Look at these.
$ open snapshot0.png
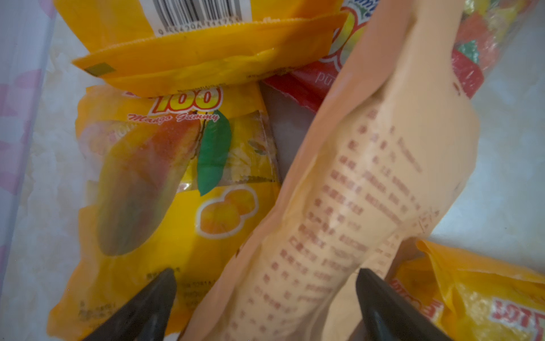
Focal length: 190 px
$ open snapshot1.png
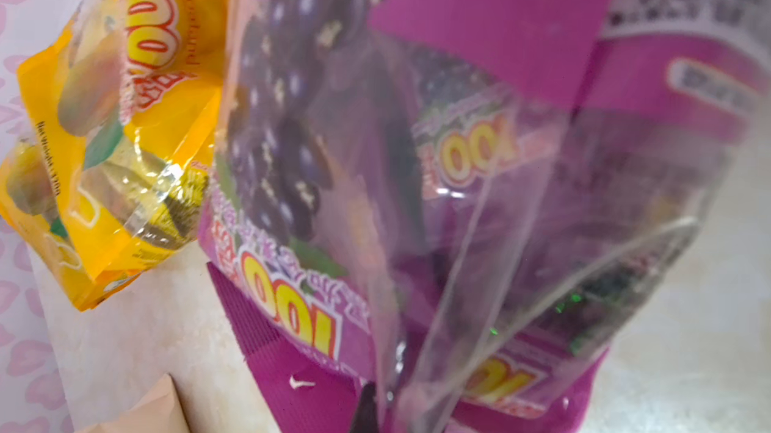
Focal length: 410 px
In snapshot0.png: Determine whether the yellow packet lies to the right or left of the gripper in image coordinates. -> left
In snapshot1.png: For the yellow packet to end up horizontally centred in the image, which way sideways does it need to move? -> right
